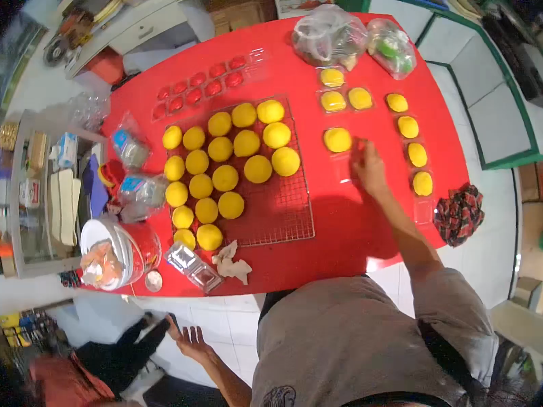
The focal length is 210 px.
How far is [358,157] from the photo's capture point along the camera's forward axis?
0.471 m

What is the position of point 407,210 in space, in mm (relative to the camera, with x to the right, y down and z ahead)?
(362, 20, 472)

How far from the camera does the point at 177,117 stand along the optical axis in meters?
0.578

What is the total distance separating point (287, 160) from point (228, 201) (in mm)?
183

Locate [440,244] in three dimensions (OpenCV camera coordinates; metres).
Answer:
(0.505, 0.128, 0.468)

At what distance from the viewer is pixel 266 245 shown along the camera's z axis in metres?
0.520

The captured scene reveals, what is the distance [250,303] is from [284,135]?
47.18 inches

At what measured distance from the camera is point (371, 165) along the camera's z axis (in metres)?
0.431

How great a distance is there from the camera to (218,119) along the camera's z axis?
536 millimetres

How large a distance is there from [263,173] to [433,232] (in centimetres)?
52.2

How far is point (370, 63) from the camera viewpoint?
1.621ft

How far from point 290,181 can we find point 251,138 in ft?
0.492

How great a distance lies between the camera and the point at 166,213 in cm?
56.6

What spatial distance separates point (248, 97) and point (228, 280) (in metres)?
0.518

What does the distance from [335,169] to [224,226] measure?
324 mm

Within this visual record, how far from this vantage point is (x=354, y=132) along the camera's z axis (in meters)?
0.506

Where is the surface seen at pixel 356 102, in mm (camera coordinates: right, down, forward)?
(233, -278, 493)

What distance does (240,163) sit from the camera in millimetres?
560
